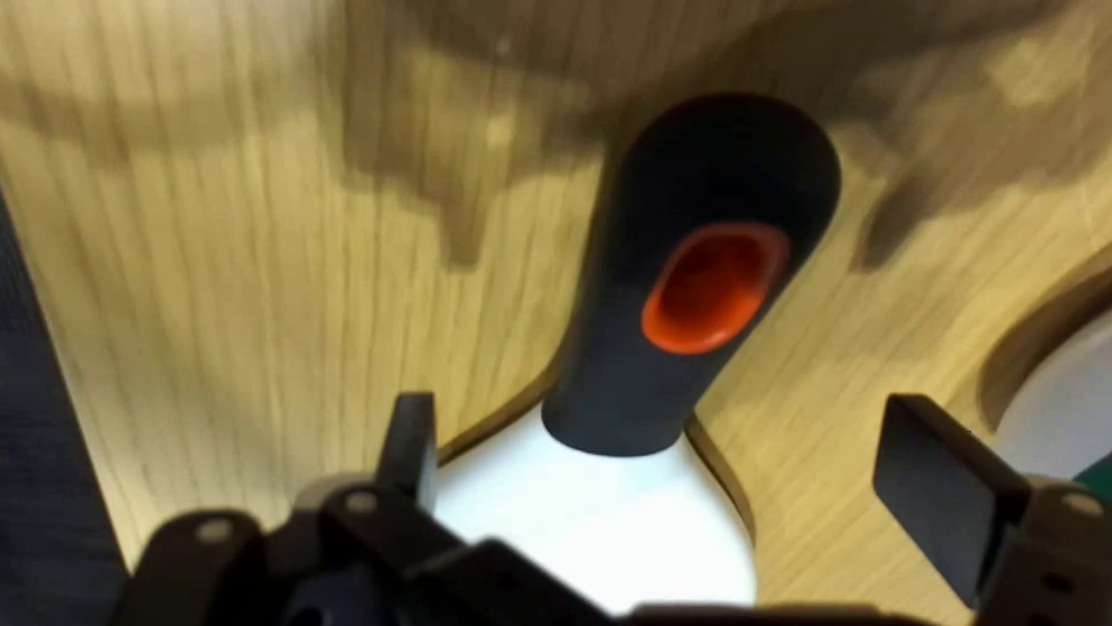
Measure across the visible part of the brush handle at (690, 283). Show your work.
Real size ≈ 3.8 cm
Edge pixels: (599, 217), (753, 329)
Size in the image = √((753 − 599)² + (329 − 217)²) = 190 px
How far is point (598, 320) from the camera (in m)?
0.172
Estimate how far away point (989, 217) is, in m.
0.184
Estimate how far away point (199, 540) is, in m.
0.103
